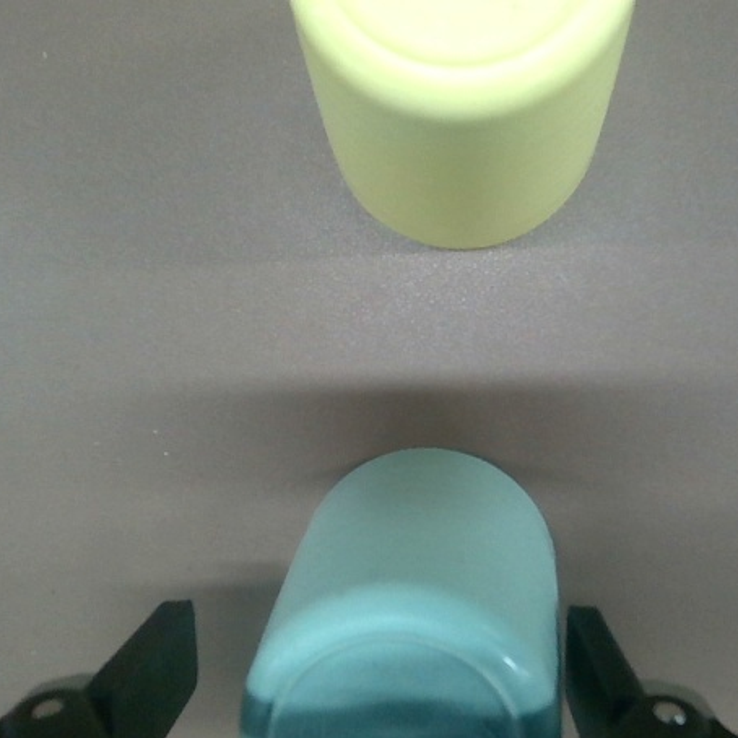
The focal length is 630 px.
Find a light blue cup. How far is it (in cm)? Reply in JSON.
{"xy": [403, 665], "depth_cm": 10.1}
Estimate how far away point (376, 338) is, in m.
0.182
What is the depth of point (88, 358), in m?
0.187
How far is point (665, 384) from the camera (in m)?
0.179
